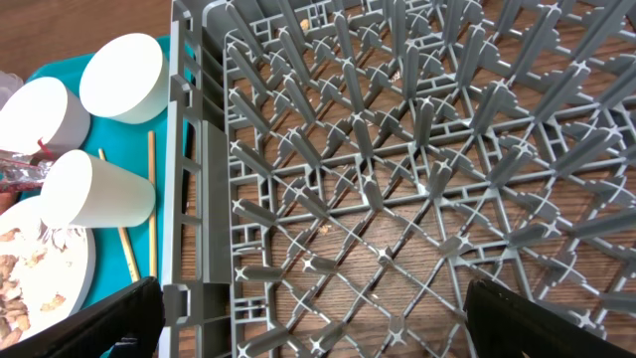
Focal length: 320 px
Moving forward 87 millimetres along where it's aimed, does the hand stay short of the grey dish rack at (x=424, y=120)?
yes
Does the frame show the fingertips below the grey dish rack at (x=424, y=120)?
yes
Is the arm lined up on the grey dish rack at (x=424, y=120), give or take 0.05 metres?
no
